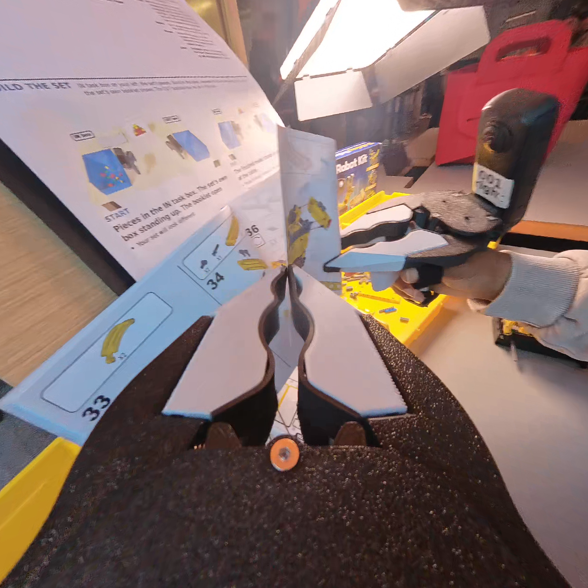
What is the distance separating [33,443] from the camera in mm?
1123

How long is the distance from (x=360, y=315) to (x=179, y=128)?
0.722 feet

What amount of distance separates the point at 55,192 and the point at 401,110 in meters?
0.78

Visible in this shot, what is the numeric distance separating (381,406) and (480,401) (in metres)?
0.37

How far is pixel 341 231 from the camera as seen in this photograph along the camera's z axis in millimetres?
237

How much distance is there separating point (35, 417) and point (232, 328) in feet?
0.38

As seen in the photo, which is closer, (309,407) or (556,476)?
(309,407)

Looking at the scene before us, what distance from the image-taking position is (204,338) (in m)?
0.09

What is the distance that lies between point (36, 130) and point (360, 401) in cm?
21.1

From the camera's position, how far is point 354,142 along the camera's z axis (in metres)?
0.59

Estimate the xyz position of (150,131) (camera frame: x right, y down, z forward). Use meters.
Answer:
(-0.108, -0.122, 0.190)

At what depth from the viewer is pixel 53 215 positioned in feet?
0.44

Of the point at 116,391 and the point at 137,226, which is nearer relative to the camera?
the point at 116,391

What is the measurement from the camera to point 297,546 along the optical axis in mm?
40

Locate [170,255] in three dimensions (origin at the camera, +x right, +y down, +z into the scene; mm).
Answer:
(-81, -25, 166)

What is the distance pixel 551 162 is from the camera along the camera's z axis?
0.81 meters

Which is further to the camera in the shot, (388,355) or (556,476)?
(556,476)

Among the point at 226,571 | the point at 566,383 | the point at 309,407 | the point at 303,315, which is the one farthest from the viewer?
the point at 566,383

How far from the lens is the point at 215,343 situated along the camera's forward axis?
84 millimetres

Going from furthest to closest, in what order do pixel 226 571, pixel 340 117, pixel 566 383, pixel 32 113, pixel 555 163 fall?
pixel 555 163, pixel 340 117, pixel 566 383, pixel 32 113, pixel 226 571

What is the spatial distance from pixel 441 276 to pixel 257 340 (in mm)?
204

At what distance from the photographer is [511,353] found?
0.39m

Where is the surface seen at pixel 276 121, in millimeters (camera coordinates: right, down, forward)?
(-22, -219, 322)
